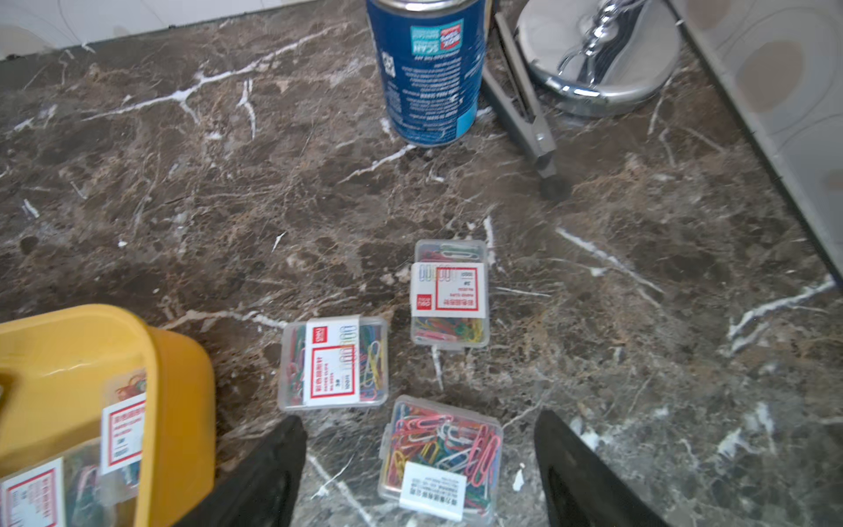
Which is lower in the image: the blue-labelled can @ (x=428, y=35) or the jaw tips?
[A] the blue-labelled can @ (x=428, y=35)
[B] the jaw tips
[B] the jaw tips

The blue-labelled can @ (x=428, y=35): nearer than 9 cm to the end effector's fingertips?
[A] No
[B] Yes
[A] No

